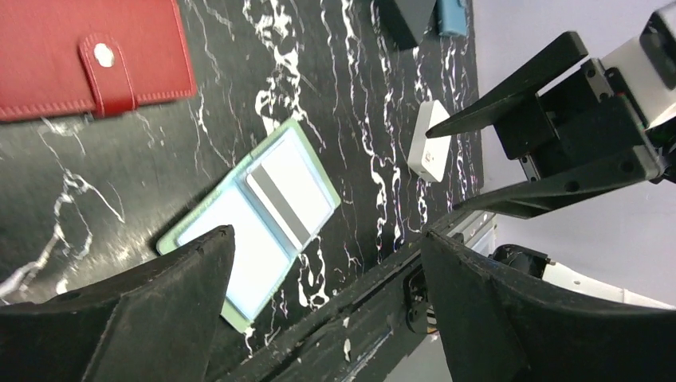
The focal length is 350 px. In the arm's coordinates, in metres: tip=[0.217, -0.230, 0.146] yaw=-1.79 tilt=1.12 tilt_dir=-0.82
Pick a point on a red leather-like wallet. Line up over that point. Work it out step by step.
Red leather-like wallet: at (95, 56)
Spot straight below the gripper: (184, 214)
Error right in the image ≈ -0.055 m
Error up in the image ≈ 0.089 m
Image right, in the arm's axes = (cos(yaw), sin(yaw)) = (cos(-1.79), sin(-1.79)) = (-0.217, -0.976)
Image up, in the arm's axes = (-sin(yaw), cos(yaw)) = (0.976, -0.217)
Move = error right · image right + error up · image up = -0.055 · (-0.217, -0.976) + 0.089 · (0.976, -0.217) = (0.099, 0.034) m
New position = tip + move = (0.217, -0.230) + (0.099, 0.034) = (0.316, -0.196) m
Length of the move = √(0.099² + 0.034²) = 0.105 m
Lined up already (within 0.02 m)? 0.105 ≥ 0.02, so no
